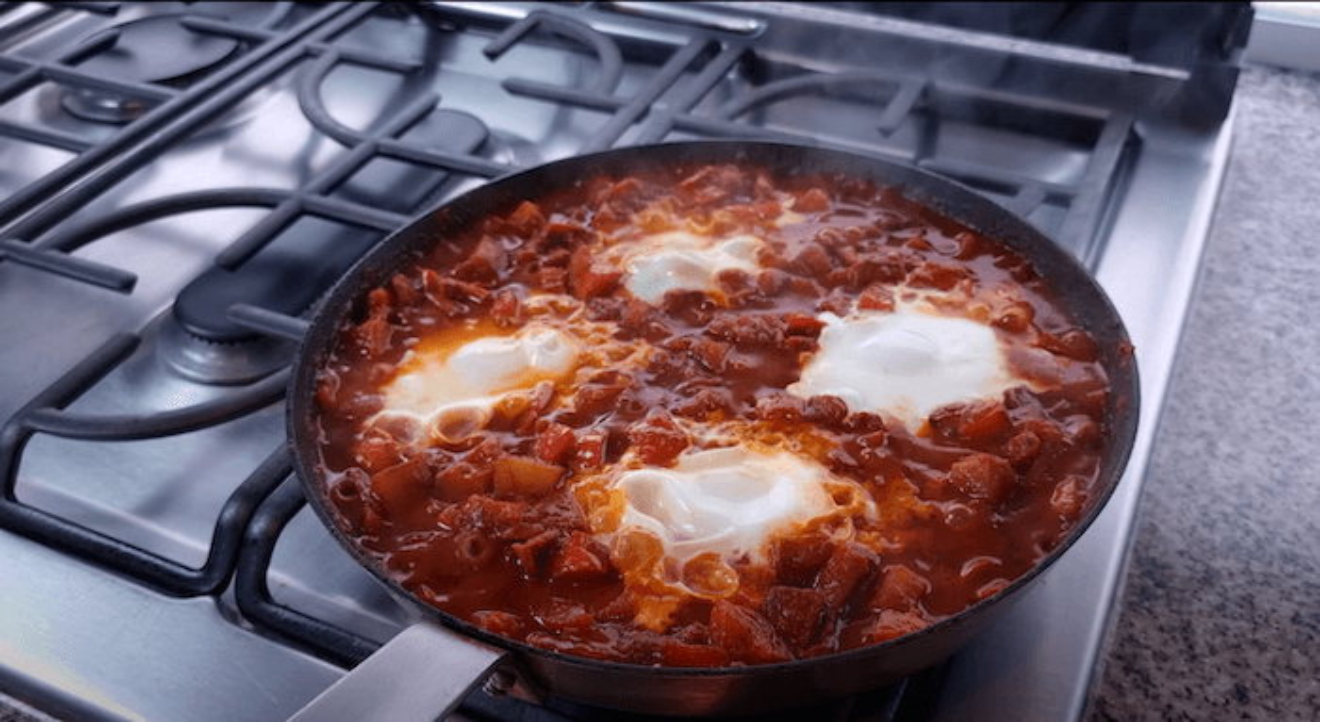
- the burner cap near (146, 65) distance from viewpoint (centimetres): 80.4
- the shakshuka depth estimate (centimetres): 57.6
- 3D dist the shakshuka near (711, 419) to the burner cap near (146, 65) (centimetres): 38.1
- the point at (1107, 119) depth (centimetres): 72.6
